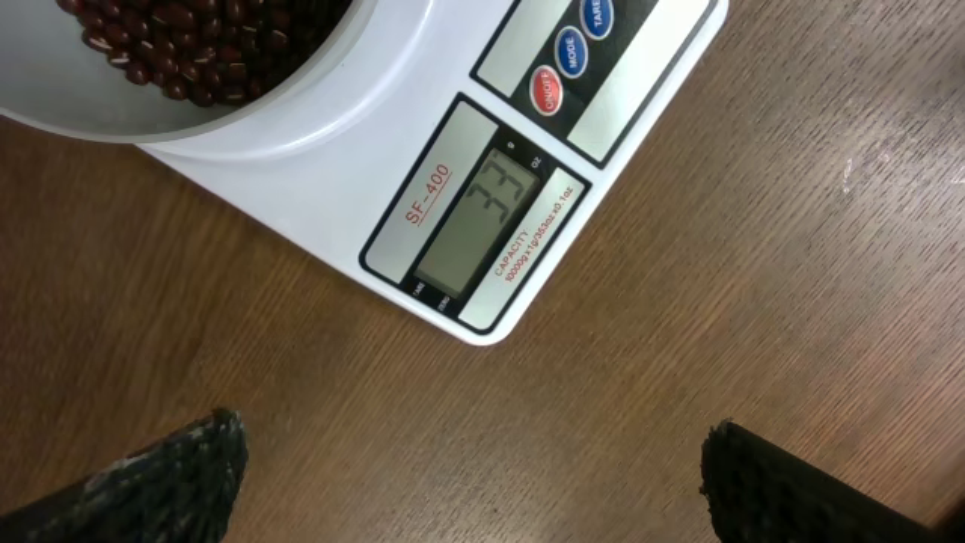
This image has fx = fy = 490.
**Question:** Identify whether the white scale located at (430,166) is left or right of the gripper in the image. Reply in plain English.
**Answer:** In this image, the white scale sits on the gripper's left.

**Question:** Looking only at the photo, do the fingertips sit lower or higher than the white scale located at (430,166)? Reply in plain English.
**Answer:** In the photo, the fingertips appear lower than the white scale located at (430,166).

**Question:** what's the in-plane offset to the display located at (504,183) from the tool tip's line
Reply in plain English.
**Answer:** In its own frame, the gripper should go toward the display by 0.8 cm right and 2.5 cm up.

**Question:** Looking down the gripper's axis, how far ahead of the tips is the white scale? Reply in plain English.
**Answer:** Ignoring sideways offset, the white scale is ahead of the fingertips along the gripper's axis by 9.4 cm.

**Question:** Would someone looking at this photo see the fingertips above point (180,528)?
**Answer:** Yes.

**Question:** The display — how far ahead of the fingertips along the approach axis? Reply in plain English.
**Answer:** The axial distance from the jaws to the display is 9.5 cm.

